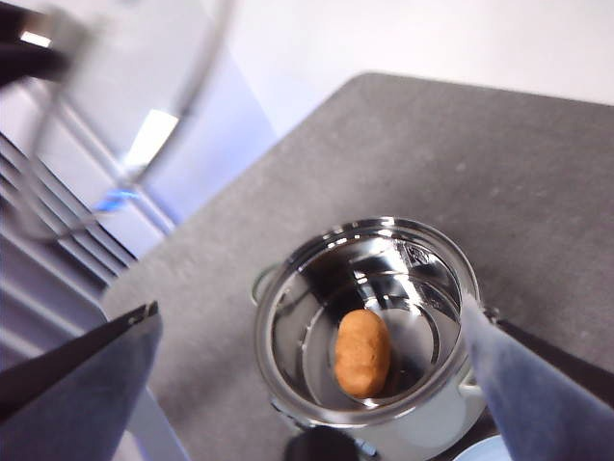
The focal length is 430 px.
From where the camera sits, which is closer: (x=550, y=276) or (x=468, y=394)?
(x=468, y=394)

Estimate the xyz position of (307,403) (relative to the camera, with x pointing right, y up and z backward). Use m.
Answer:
(0.000, -0.161, -0.405)

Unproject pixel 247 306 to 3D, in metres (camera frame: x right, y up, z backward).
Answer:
(-0.094, -0.120, -0.689)

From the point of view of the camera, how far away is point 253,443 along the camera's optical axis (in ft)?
1.762

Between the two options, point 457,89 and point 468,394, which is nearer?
point 468,394

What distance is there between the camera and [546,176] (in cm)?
61.8

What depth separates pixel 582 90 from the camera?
0.681 metres

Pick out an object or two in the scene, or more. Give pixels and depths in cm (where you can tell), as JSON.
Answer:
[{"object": "plate", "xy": [481, 452]}, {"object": "orange-brown potato", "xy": [362, 353], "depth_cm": 44.0}]

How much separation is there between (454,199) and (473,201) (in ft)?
0.095

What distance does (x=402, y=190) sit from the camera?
0.719m

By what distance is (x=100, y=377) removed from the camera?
98 mm

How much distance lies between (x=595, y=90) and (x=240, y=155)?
1.267 m

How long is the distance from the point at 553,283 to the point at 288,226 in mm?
423

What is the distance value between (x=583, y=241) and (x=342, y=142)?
481 millimetres

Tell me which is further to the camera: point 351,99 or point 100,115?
point 100,115

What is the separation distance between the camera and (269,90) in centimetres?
152.4

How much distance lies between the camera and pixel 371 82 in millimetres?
999

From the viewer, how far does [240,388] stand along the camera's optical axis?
596mm
